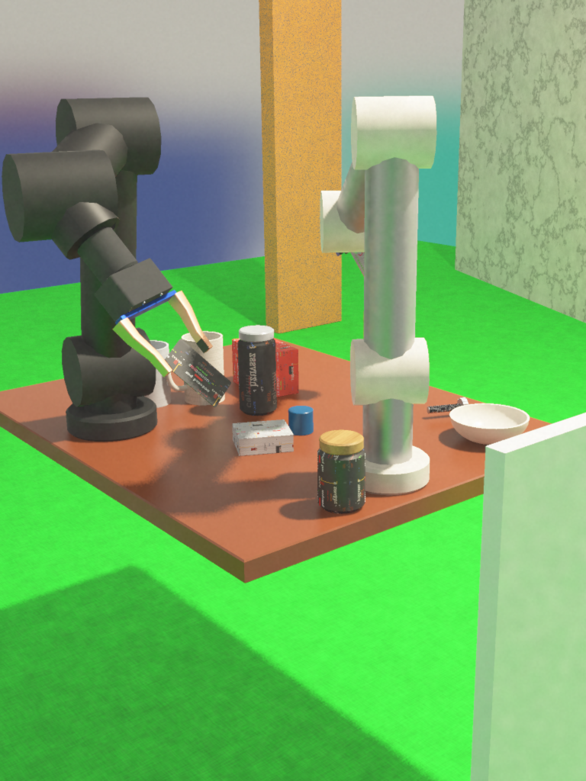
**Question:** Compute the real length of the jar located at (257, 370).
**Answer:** 0.14 m

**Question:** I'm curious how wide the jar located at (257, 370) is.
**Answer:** 0.06 m

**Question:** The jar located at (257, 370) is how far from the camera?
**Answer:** 1.60 m

